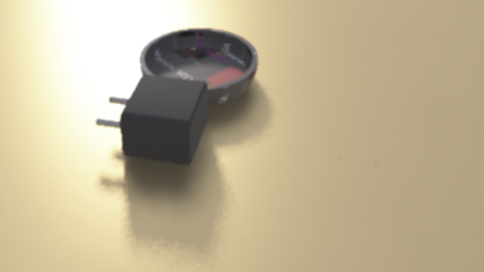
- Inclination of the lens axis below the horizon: 38 deg
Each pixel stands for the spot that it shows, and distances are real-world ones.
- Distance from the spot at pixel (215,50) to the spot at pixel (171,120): 10 cm
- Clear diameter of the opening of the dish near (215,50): 6 cm
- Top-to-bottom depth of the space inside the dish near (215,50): 1 cm
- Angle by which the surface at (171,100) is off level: 0 deg
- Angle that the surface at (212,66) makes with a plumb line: 90 deg
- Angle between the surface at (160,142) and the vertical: 0 deg
